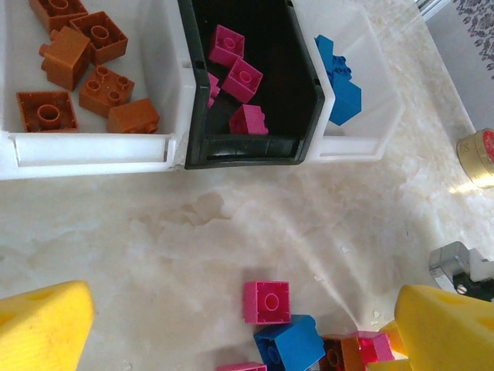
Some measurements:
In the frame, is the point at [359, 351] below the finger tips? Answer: Yep.
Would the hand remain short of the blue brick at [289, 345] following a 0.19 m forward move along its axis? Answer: Nope.
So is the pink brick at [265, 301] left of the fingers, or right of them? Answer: Right.
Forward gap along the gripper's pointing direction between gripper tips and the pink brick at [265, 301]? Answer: Approximately 10.7 cm.
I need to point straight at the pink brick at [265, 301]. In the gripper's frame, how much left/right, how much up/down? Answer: 1.7 cm to the right, then 11.4 cm down.
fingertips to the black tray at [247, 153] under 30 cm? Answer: Yep.
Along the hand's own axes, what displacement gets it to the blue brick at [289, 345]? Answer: 3.4 cm to the right, then 13.1 cm down, then 8.2 cm forward.
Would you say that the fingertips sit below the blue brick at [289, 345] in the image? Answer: Nope.
